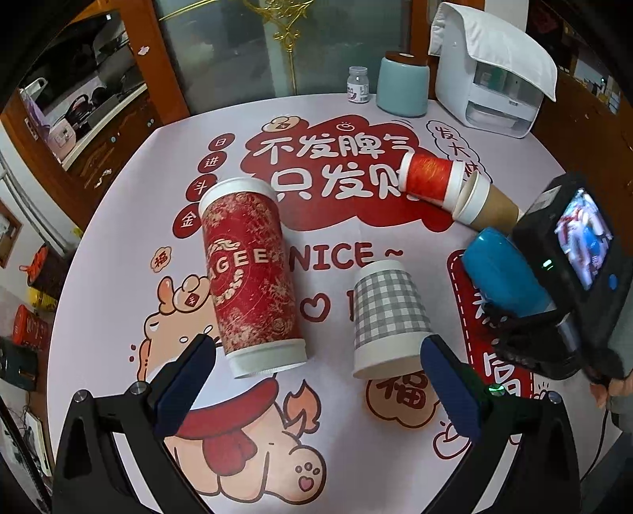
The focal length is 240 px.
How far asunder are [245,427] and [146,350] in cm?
14.3

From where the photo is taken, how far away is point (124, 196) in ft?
1.193

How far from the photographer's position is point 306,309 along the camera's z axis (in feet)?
0.766

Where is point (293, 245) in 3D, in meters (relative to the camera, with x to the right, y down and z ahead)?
(-0.024, -0.025, 0.270)

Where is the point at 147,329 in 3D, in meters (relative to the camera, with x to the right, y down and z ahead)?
(-0.197, 0.072, 0.231)

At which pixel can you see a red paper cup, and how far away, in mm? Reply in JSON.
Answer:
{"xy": [431, 178], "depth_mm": 240}

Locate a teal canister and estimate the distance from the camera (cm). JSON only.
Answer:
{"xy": [401, 84], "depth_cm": 34.8}

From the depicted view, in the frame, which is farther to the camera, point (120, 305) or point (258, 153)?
point (258, 153)

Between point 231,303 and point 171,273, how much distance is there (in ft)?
0.507

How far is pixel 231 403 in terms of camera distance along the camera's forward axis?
0.192 metres

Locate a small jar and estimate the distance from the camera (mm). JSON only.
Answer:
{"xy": [358, 84], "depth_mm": 406}

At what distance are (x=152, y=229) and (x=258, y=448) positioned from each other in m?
0.324

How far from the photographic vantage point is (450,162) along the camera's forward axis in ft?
0.765

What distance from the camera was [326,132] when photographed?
1.266ft

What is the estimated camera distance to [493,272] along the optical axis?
186mm

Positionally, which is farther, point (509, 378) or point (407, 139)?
point (407, 139)

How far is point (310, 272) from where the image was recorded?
0.253m

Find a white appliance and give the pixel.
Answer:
[491, 74]

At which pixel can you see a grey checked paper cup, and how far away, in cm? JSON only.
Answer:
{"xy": [390, 320], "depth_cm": 15.9}

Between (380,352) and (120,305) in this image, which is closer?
(380,352)

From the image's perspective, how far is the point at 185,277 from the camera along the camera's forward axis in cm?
26.0

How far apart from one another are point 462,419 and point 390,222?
0.243 metres

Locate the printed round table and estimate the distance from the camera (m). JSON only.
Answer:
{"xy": [118, 276], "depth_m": 0.270}
